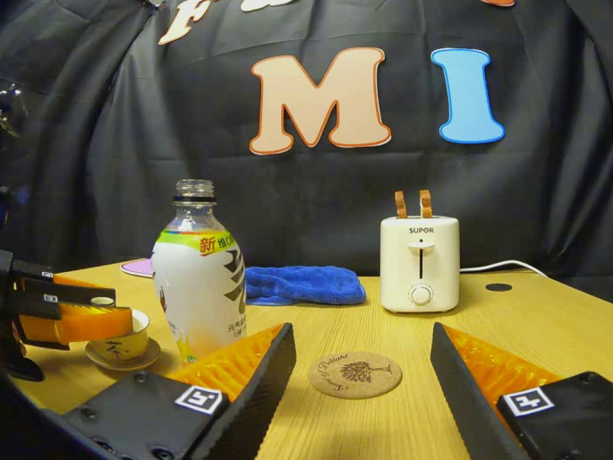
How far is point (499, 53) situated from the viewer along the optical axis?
19.29 inches

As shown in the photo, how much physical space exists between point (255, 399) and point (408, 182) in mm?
654

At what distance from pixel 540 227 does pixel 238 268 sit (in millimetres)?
682

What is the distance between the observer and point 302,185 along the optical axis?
76.3cm

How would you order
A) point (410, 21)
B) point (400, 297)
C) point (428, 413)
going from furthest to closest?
point (410, 21), point (400, 297), point (428, 413)

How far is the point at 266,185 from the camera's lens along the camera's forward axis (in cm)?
79.5

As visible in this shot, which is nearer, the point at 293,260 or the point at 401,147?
the point at 401,147

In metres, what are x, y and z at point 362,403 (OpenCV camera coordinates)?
(0.038, 0.174, 0.207)

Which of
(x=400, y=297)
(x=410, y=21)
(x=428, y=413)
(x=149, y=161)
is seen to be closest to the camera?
(x=428, y=413)

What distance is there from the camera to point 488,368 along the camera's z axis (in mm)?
89

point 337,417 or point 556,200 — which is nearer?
point 337,417

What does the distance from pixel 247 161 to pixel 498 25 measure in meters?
0.876

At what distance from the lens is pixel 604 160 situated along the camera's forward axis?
38.8cm

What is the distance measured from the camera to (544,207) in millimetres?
506

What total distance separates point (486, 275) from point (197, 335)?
647 millimetres

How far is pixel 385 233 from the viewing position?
1.408 ft

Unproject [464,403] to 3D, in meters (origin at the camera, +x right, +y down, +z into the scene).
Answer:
(0.052, 0.076, 0.076)

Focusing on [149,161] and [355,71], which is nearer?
[355,71]

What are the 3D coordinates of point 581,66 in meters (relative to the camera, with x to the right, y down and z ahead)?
(0.710, -0.498, 0.369)

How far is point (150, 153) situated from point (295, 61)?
2.244ft

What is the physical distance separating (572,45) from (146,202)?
1571 millimetres

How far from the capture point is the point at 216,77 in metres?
0.847

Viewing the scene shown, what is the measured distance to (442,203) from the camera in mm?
618
